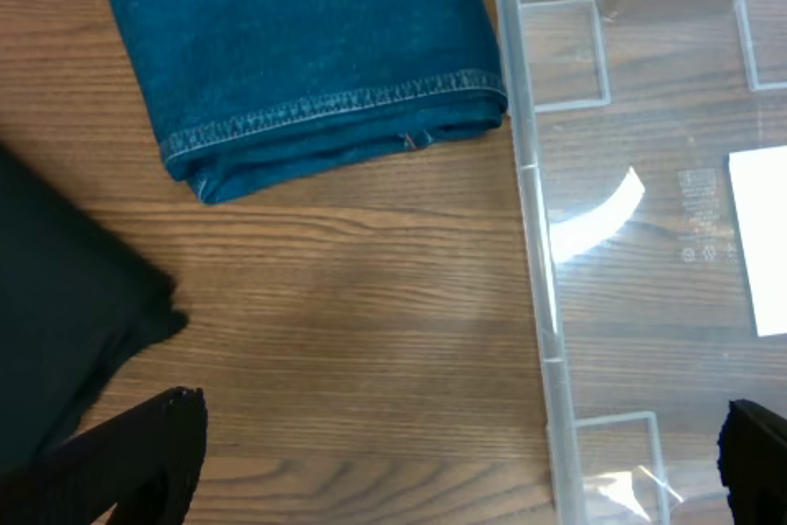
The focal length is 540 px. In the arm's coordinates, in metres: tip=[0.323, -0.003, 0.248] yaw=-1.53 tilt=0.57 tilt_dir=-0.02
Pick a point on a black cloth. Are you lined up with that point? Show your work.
Black cloth: at (50, 301)
Spot straight below the gripper: (443, 326)
Error right in the image ≈ -0.224 m
Error up in the image ≈ 0.015 m
Image right, in the arm's axes = (cos(yaw), sin(yaw)) = (cos(-1.53), sin(-1.53)) = (0.041, -0.999)
Image up, in the arm's axes = (-sin(yaw), cos(yaw)) = (0.999, 0.041)
Move = error right × image right + error up × image up = -0.224 × (0.041, -0.999) + 0.015 × (0.999, 0.041) = (0.006, 0.224) m
New position = tip + move = (0.323, -0.003) + (0.006, 0.224) = (0.329, 0.221) m
Length of the move = √(0.006² + 0.224²) = 0.224 m
Lined up (within 0.02 m)? 0.224 ≥ 0.02, so no
